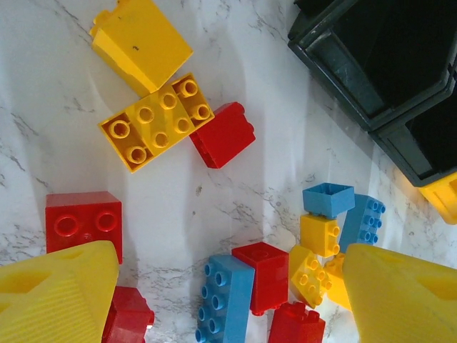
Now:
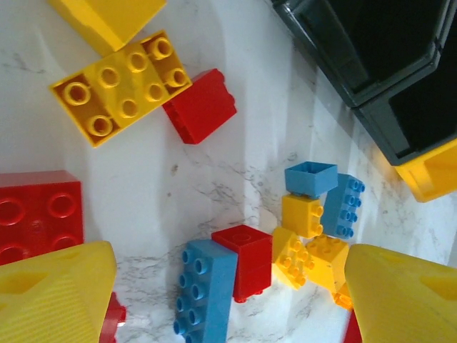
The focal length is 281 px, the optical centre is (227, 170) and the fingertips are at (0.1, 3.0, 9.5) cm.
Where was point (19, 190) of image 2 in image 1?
[75, 208]
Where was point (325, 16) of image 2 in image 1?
[337, 51]
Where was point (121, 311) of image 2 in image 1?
[150, 316]
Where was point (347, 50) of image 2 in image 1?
[360, 79]
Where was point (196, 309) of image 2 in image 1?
[216, 318]
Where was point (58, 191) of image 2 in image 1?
[104, 209]
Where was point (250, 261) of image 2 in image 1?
[267, 276]
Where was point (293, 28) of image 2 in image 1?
[308, 63]
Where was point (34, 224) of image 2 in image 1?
[85, 236]
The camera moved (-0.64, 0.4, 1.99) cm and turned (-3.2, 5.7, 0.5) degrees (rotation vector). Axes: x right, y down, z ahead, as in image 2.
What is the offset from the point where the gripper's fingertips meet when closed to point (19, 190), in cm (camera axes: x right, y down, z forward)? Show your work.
Match in image 1: (75, 208)
Lens distortion: small
With the camera's turn undone = (75, 208) rotated by (3.2, -5.7, -0.5) degrees = (38, 195)
Disparity in x = 38 - 19 = 19 px
Pixels from centre = 38 - 227 = -189 px
Depth = (focal length * move right - pixels from centre * move ahead) / disparity = (281 * (-0.64) - (-189) * 1.99) / 19 = (-179.84 - (-376.11)) / 19 = 196.27 / 19 = 10.3 cm
Right of the camera = (x - centre x) * depth / focal length = (19 - 227) * 10.3 / 281 = -7.6 cm
Down from the camera = (y - centre y) * depth / focal length = (190 - 170) * 10.3 / 281 = 0.7 cm
Offset = (right, down, depth) - fingertips = (-7.6, 0.7, 10.3) - (0.1, 3.0, 9.5) = (-7.7, -2.3, 0.8) cm
If I closed now, would that point be between the fingertips? no
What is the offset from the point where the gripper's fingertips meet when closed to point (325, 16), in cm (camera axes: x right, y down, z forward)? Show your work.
Match in image 1: (337, 51)
Lens distortion: small
With the camera's turn undone = (337, 51) rotated by (3.2, -5.7, -0.5) degrees = (307, 36)
Disparity in y = 36 - 16 = 20 px
Pixels from centre = 36 - 170 = -134 px
Depth = (focal length * move down - pixels from centre * move ahead) / disparity = (281 * 0.4 - (-134) * 1.99) / 20 = (112.4 - (-266.66)) / 20 = 379.06 / 20 = 19.0 cm
Right of the camera: about 6.7 cm
Down from the camera: about -10.6 cm
Offset = (right, down, depth) - fingertips = (6.7, -10.6, 19.0) - (0.1, 3.0, 9.5) = (6.6, -13.6, 9.5) cm
If I closed now, would that point be between the fingertips? no
